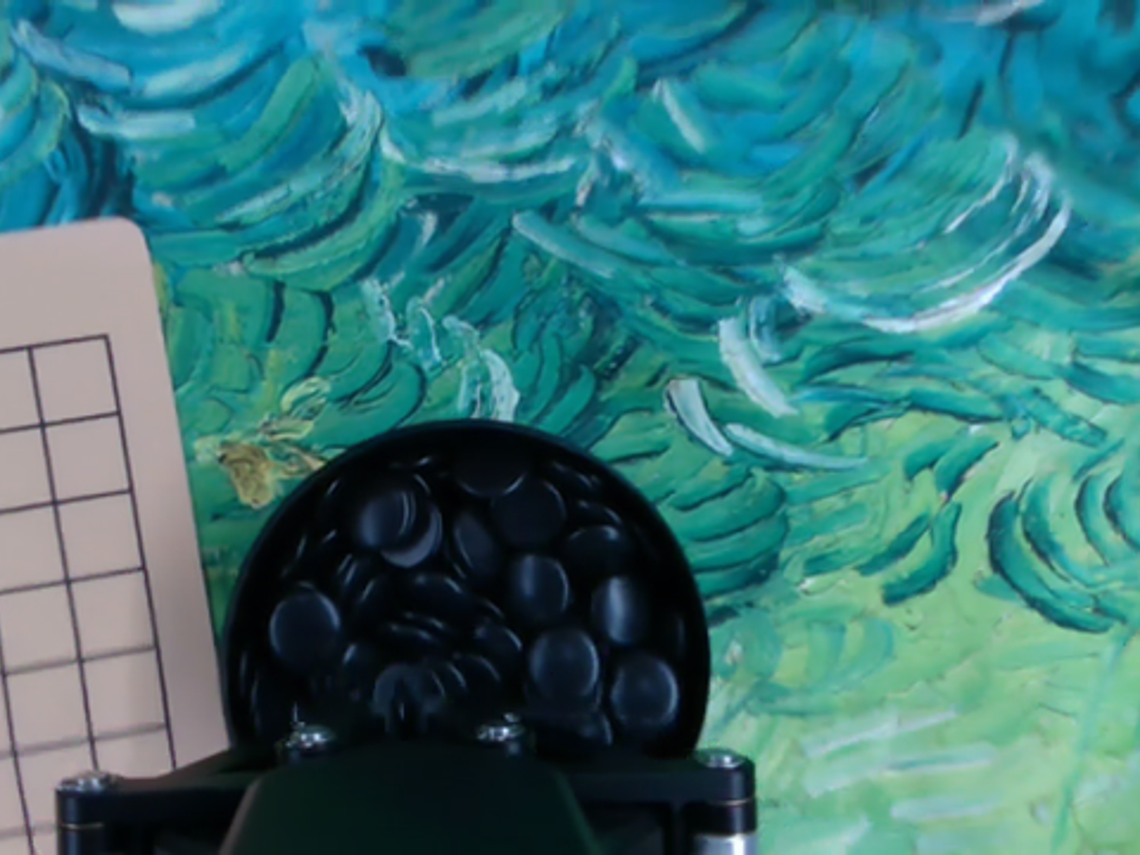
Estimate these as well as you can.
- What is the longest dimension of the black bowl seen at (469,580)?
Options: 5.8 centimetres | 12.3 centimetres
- 12.3 centimetres
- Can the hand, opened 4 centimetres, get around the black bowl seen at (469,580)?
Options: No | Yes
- No
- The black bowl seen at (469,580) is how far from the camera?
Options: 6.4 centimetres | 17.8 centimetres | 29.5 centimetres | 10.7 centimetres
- 29.5 centimetres
